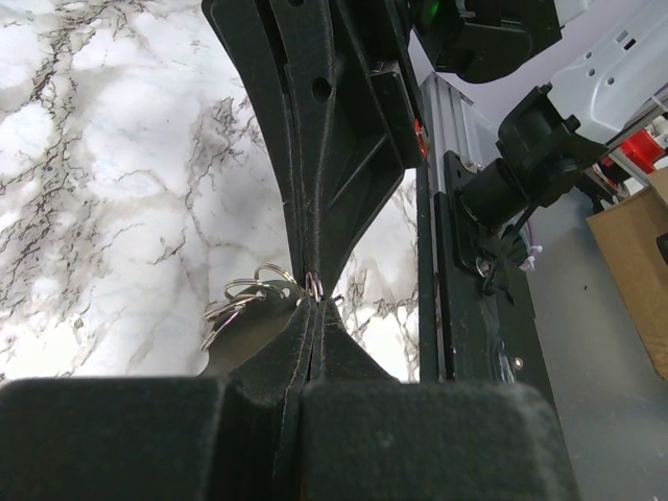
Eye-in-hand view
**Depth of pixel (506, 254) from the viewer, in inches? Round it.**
Roughly 17 in.

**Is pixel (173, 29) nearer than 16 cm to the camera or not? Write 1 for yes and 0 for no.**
0

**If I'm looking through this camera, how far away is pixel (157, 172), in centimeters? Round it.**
Roughly 27 cm.

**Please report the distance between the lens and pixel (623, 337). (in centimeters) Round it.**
Roughly 53 cm.

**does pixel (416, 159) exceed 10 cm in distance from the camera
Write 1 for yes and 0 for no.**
1

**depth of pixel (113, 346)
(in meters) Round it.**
Roughly 0.20 m.

